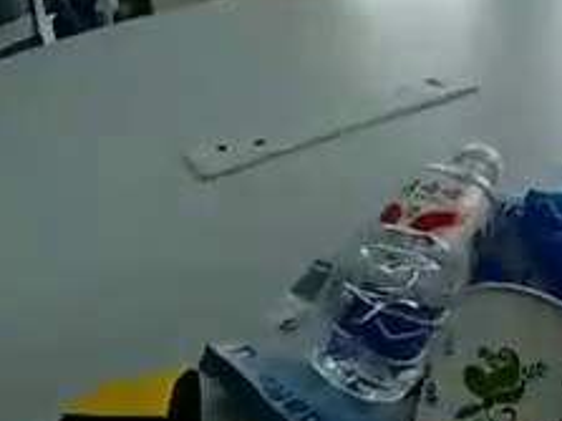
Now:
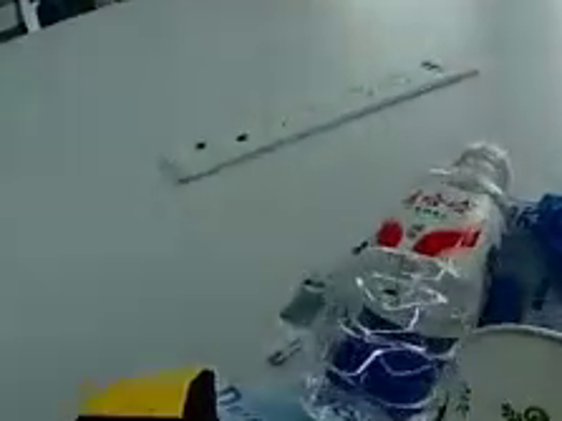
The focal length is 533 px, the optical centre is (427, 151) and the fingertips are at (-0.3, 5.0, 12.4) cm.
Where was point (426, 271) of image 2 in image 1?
[421, 244]
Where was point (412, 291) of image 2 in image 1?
[409, 258]
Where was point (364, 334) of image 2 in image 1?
[366, 295]
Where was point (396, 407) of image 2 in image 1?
[391, 362]
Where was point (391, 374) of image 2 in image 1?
[388, 337]
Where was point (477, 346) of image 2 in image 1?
[462, 305]
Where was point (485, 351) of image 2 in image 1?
[468, 307]
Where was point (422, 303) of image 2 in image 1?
[417, 268]
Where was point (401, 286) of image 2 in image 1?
[400, 253]
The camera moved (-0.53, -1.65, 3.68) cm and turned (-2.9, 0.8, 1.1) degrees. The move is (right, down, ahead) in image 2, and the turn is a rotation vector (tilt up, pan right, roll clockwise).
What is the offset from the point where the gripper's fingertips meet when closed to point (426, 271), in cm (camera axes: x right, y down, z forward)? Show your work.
Match in image 1: (421, 244)
Lens distortion: small
Without the rotation = (421, 244) rotated by (2.9, -0.8, -1.1) degrees = (415, 217)
Parallax in y = 217 - 271 = -54 px
Pixels from centre = 217 - 151 = 66 px
Depth = (focal length · move down - pixels from centre · move ahead) / parallax = (533 · (-1.65) - 66 · 3.68) / (-54) = (-879.45 - 242.88) / (-54) = -1122.33 / (-54) = 20.8 cm
Right of the camera ≈ -0.1 cm
Down from the camera ≈ 4.8 cm
Offset = (right, down, depth) - fingertips = (-0.1, 4.8, 20.8) - (-0.3, 5.0, 12.4) = (0.2, -0.2, 8.4) cm
Is that point where the fingertips would close? no
